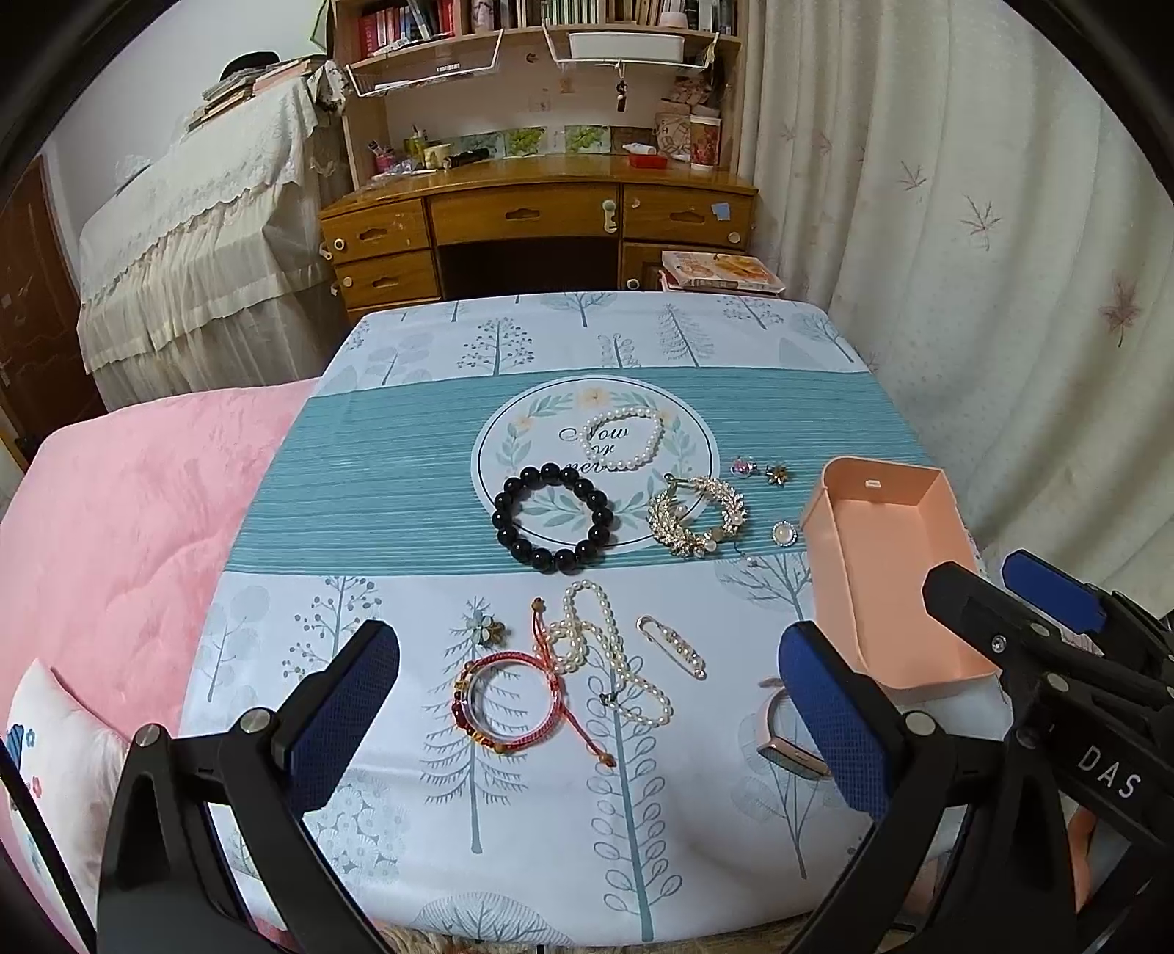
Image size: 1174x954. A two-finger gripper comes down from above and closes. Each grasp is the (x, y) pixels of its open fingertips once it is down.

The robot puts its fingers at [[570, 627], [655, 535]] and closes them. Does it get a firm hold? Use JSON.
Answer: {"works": false, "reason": "misses"}

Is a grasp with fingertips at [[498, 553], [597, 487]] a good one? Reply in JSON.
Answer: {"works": true}

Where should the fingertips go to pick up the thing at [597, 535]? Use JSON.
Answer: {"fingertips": [[480, 528], [532, 522]]}

